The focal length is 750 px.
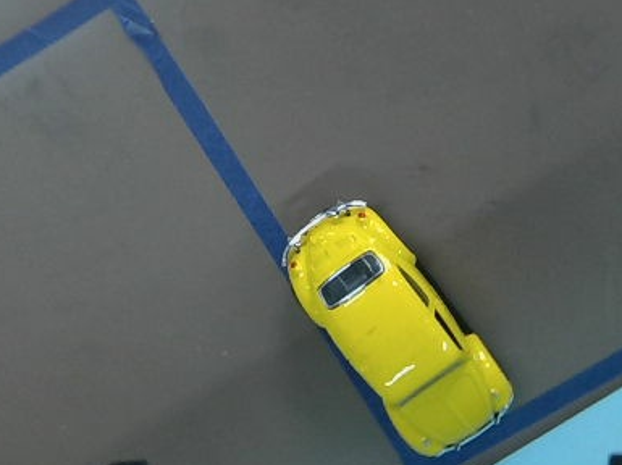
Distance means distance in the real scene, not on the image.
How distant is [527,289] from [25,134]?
214 mm

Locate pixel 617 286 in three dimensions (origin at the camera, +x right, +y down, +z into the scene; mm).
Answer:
(127, 22, 307)

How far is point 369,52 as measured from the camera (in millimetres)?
290

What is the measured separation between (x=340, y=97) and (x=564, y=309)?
0.128 meters

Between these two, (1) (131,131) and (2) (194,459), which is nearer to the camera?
(1) (131,131)

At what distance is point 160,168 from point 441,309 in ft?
0.412

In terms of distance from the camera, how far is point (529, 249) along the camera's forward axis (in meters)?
0.306

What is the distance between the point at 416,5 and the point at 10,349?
0.220 m

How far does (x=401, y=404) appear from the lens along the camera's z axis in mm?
287

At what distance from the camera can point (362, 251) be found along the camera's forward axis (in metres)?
0.282

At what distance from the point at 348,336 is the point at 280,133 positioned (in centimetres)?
8.5

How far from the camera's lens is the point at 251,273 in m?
0.312

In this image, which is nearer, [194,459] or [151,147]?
[151,147]

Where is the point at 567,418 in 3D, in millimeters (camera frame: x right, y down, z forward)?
(109, 79, 319)

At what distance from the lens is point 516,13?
0.285 m

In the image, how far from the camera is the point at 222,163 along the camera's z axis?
302 mm

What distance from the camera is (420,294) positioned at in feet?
0.916

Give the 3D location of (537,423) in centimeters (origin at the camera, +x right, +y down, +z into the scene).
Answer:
(9.7, 8.2, 32.1)

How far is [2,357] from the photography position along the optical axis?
0.322 meters

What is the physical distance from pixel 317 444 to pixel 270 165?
0.404 feet
